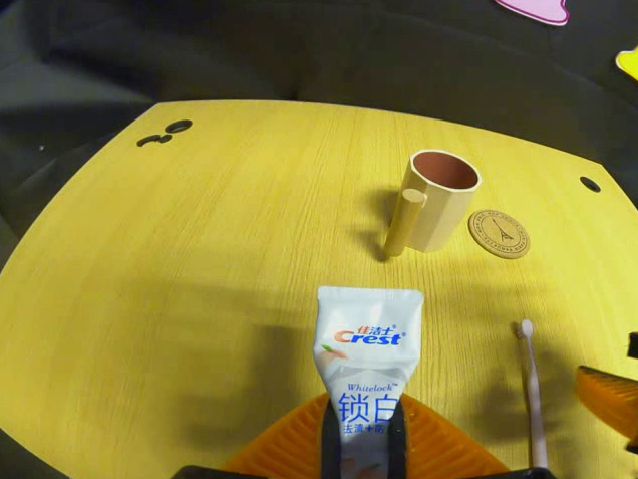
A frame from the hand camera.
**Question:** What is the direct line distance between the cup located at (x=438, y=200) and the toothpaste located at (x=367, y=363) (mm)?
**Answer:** Around 207 mm.

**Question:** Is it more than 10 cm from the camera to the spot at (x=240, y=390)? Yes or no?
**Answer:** Yes.

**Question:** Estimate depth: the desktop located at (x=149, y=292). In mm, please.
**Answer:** Around 299 mm.

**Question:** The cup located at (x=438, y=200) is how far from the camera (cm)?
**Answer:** Around 28.0 cm.

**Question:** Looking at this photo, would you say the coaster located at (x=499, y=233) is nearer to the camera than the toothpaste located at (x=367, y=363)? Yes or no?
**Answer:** No.

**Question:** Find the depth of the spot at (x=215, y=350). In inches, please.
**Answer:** Around 10.3 in.

